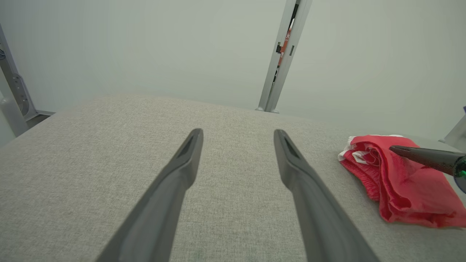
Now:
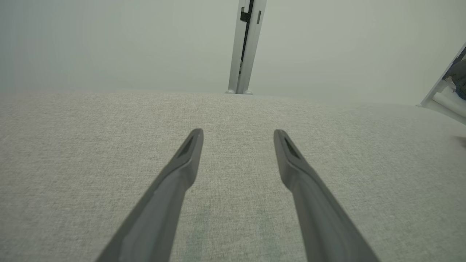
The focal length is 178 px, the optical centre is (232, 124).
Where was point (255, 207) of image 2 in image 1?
[284, 186]
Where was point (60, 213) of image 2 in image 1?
hidden
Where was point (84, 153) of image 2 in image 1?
[176, 140]
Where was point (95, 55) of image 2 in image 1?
[157, 70]
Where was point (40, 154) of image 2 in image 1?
[150, 137]
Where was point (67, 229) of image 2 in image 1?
hidden
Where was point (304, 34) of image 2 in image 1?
[330, 67]
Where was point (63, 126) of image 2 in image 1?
[157, 122]
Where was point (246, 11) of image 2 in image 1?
[281, 45]
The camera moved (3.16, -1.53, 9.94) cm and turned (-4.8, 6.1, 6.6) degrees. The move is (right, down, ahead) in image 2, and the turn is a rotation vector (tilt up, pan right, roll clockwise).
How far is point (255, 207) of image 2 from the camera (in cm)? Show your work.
Same point in image 1: (284, 186)
Lens distortion: small
Without the rotation = (284, 186) rotated by (4.8, -6.1, -6.6) degrees = (269, 163)
Disparity in y = 163 - 207 = -44 px
Pixels from centre = 163 - 124 = 39 px
Depth = (focal length × move down - pixels from centre × move ahead) / disparity = (178 × (-1.53) - 39 × 9.94) / (-44) = (-272.34 - 387.66) / (-44) = -660 / (-44) = 15.0 cm
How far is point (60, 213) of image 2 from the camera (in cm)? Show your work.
Same point in image 1: hidden, so can't triangulate
Estimated depth ≈ 12.5 cm
